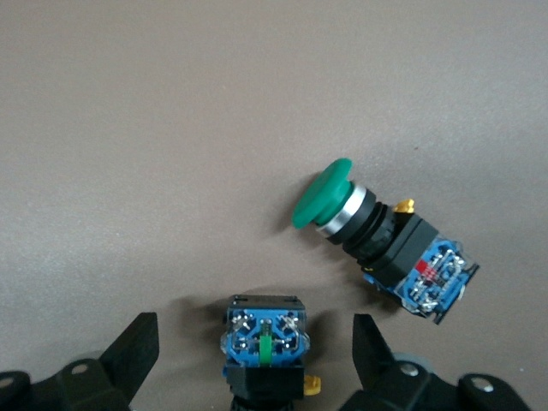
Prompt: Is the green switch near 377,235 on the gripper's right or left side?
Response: Right.

